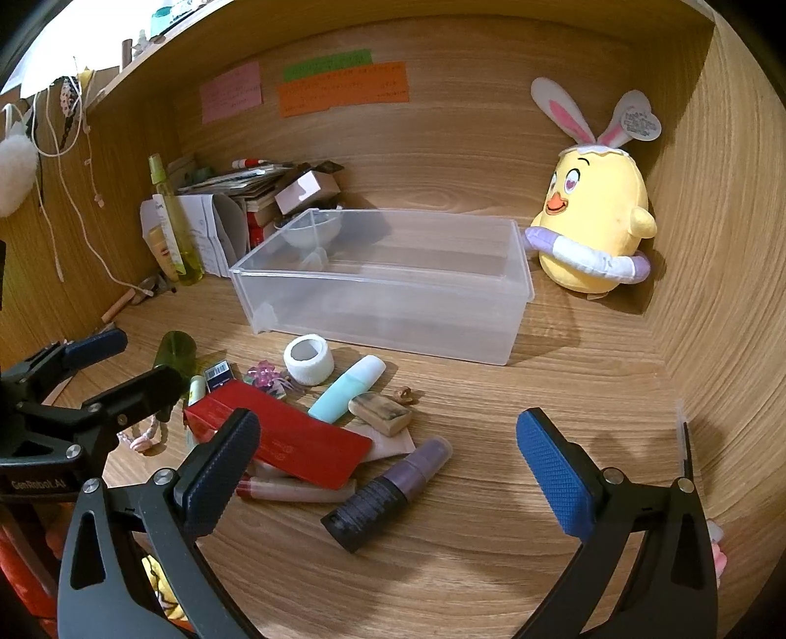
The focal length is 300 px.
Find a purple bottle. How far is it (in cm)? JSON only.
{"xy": [388, 494], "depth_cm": 14.5}
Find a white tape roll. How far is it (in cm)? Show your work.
Position in the image: (308, 359)
Opposite edges: (287, 371), (330, 350)
Size in the image = sqrt((330 - 287)**2 + (371 - 350)**2) = 48 px
Actual size ~ 3.9 cm
Depth = focal length * actual size / size in the image = 300 * 3.9 / 48 = 24.4 cm
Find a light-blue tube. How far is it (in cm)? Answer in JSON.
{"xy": [347, 389], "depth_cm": 22.2}
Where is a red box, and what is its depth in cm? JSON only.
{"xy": [290, 443], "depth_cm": 17.0}
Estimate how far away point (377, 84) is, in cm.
32.3
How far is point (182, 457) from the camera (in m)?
0.185
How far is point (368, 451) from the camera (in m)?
0.182
